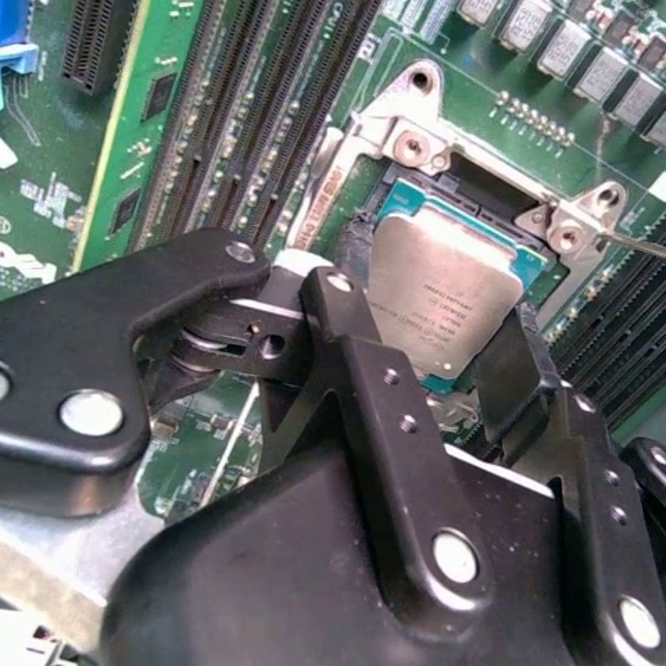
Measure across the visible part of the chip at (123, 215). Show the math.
True size ~ 1.0 cm
Endpoints: (118, 230), (132, 191)
Apparent size = sqrt((132 - 118)**2 + (230 - 191)**2) = 41 px
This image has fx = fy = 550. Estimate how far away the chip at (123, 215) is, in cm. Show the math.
Distance from the camera = focal length * true size / apparent size = 550 * 1.0 / 41 = 13.4 cm
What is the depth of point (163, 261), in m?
0.091
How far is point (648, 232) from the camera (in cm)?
14.5
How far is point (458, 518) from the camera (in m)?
0.067
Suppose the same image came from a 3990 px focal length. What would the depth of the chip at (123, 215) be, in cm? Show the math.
Distance from the camera = focal length * true size / apparent size = 3990 * 1.0 / 41 = 97.3 cm
